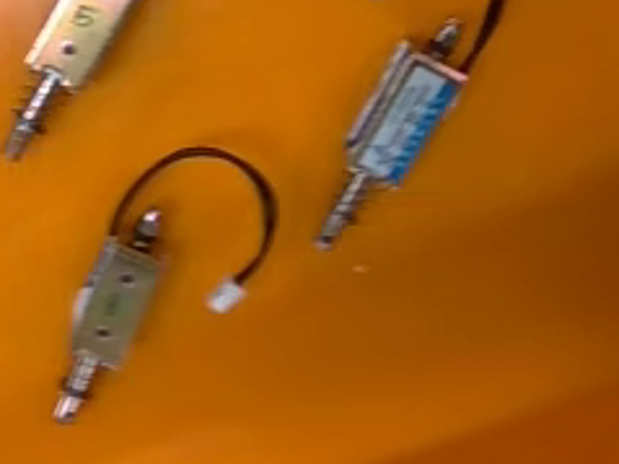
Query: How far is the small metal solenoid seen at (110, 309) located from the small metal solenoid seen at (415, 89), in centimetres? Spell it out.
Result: nine centimetres
